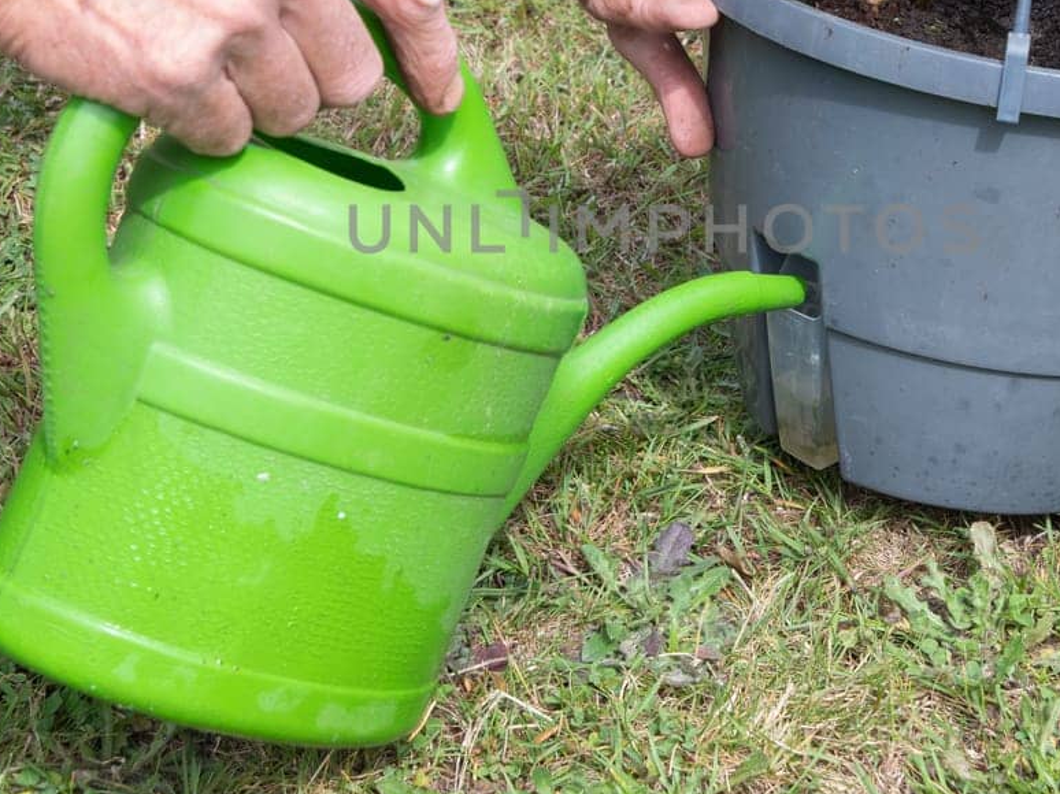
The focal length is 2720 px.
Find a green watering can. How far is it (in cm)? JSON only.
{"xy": [289, 419], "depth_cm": 85.8}
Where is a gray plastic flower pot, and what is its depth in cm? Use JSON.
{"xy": [990, 247], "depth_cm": 99.0}
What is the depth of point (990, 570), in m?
1.079
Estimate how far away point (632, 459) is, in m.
1.131
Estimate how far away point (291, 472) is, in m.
0.865
